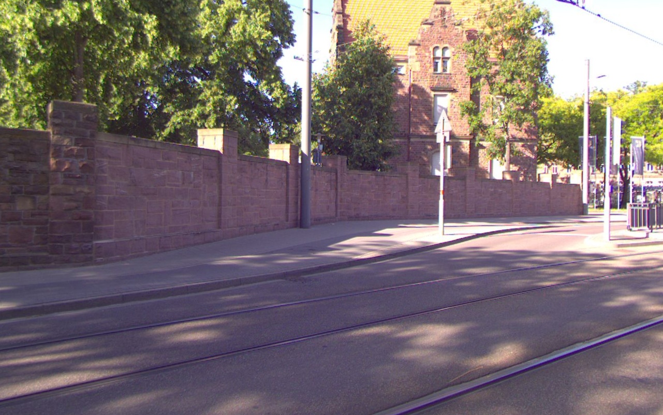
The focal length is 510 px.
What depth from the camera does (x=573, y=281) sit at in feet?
29.8

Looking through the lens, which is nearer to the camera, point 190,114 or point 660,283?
point 660,283

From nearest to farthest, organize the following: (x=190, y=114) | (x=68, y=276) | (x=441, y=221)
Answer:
(x=68, y=276)
(x=441, y=221)
(x=190, y=114)

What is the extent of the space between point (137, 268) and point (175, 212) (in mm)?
2903

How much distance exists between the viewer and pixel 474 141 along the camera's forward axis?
41067mm

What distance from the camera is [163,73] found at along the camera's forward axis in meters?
37.8

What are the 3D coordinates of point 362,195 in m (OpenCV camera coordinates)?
(1.33, -0.50, 22.57)

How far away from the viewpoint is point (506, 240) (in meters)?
15.6

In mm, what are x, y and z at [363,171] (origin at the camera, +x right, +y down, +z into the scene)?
(1376, -1530, 22487)

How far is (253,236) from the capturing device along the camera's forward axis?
13.0 meters

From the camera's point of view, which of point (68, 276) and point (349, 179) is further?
point (349, 179)

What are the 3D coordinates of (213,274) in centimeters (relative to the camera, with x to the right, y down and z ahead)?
(-192, 104, 820)

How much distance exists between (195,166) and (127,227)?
2549mm

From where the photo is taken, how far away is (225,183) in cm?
1301

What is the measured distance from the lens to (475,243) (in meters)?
14.4

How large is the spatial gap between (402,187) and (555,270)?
14373 millimetres

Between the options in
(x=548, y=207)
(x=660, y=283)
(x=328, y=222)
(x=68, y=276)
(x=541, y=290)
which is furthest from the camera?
(x=548, y=207)

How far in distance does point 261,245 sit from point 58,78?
45.1 ft

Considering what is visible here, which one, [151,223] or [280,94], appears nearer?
[151,223]

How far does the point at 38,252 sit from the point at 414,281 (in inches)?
251

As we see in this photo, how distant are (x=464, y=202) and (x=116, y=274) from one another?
884 inches

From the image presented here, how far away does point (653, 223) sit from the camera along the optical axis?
68.9 ft

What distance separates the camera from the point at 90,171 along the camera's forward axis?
8.93 meters
